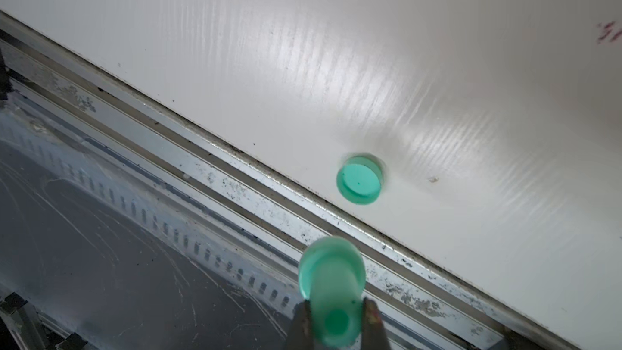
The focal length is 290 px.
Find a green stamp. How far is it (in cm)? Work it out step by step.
Pixel: (331, 288)
Opposite edges: (332, 236), (332, 347)
Apparent span = 347 - 236 = 111 px
Physical span ≈ 4.0 cm
Distance = focal length * physical span / apparent span = 290 * 4.0 / 111 = 10.5 cm
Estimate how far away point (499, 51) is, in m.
0.122
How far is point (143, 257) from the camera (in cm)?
28.8
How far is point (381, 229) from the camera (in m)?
0.183
